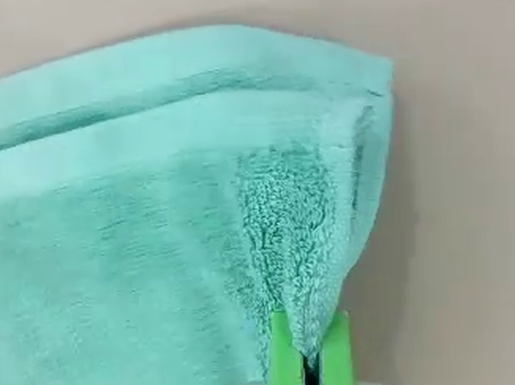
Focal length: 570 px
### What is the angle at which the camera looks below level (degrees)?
79 deg.

